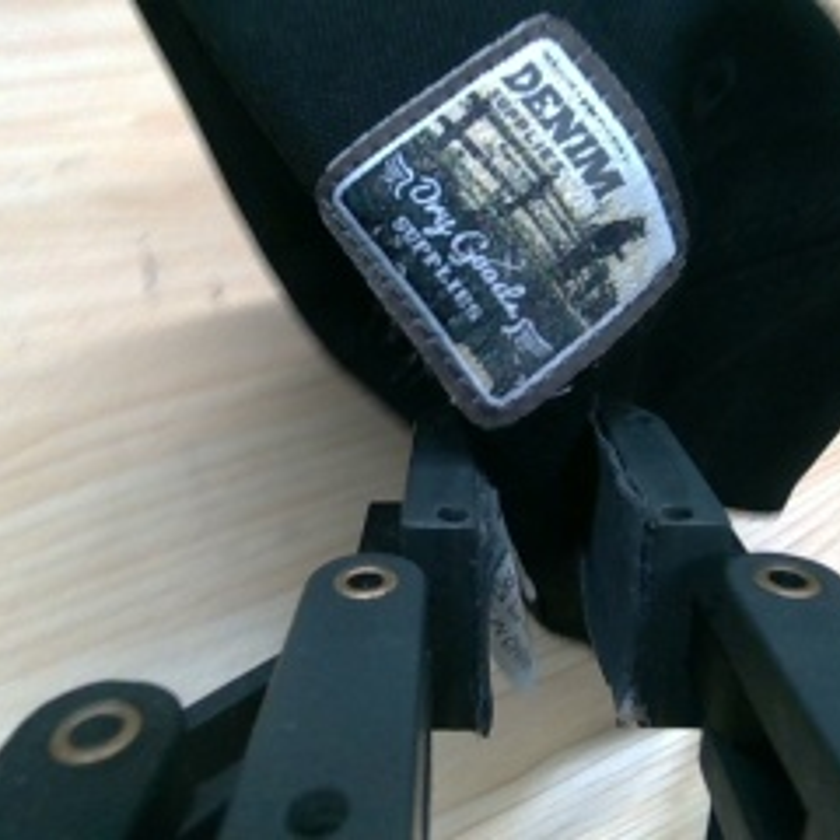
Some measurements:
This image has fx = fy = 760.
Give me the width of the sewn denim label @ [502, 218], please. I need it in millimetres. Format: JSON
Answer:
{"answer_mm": 34}
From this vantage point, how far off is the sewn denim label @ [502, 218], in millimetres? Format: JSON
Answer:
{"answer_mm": 82}
